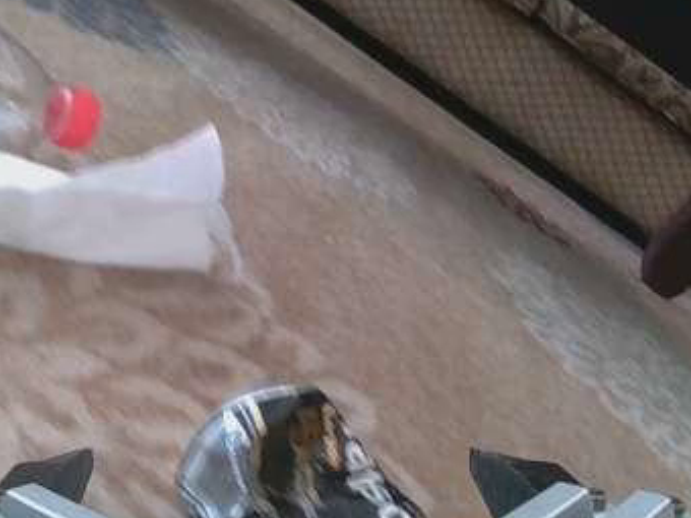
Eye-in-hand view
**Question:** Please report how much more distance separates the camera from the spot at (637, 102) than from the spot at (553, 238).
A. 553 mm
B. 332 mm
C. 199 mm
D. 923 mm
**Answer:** A

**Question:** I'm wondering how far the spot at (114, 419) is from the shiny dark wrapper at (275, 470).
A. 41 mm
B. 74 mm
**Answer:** B

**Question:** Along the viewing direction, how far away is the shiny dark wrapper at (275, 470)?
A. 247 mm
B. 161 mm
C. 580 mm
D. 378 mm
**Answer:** A

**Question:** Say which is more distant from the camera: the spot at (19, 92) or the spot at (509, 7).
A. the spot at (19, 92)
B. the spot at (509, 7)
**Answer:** B

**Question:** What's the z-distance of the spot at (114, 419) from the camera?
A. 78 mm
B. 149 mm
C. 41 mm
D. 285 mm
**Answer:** D

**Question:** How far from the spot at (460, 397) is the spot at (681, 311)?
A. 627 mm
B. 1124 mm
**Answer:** B

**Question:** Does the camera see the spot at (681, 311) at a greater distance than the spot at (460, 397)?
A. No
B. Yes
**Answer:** B

